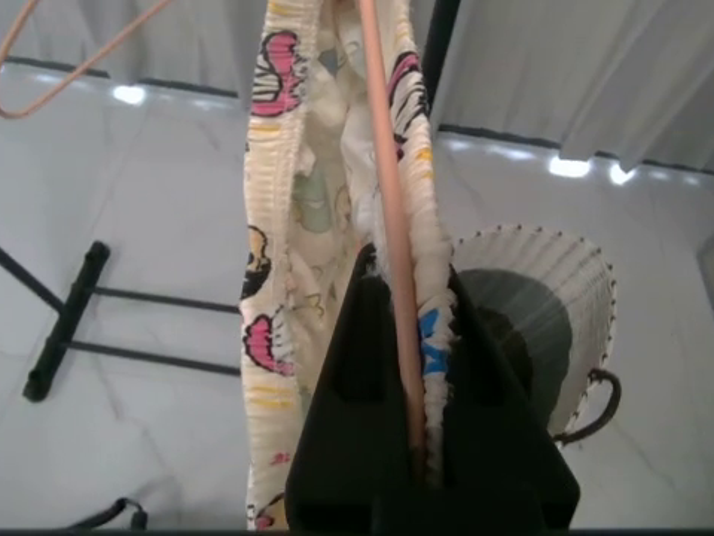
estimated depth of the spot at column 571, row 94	137 cm
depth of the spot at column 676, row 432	116 cm
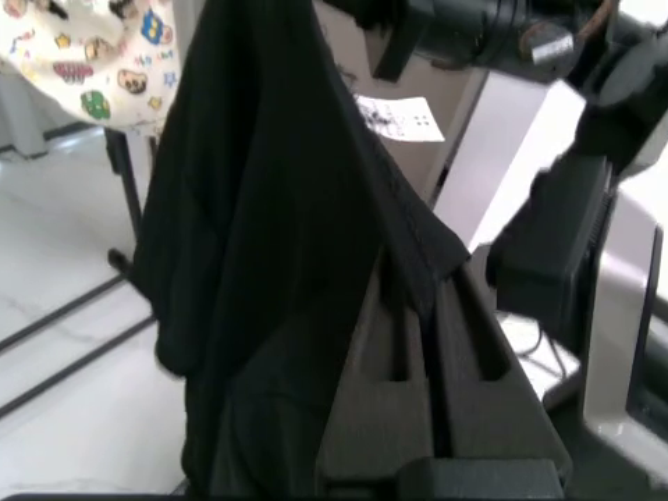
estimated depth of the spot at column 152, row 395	112 cm
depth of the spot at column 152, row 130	84 cm
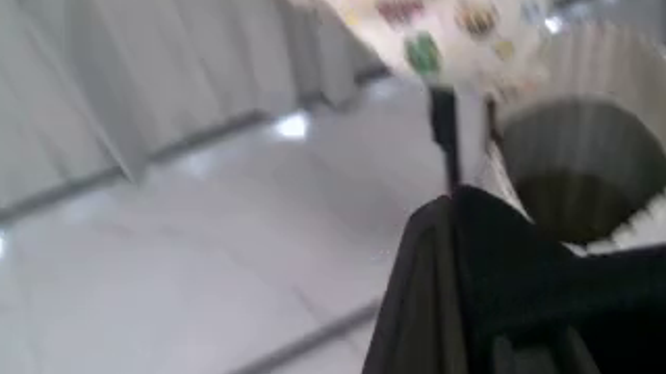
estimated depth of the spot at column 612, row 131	120 cm
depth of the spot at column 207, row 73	171 cm
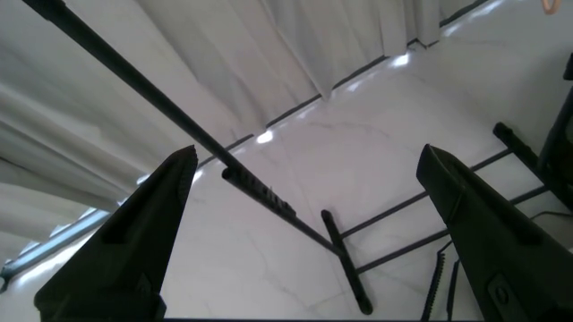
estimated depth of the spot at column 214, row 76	125 cm
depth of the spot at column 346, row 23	129 cm
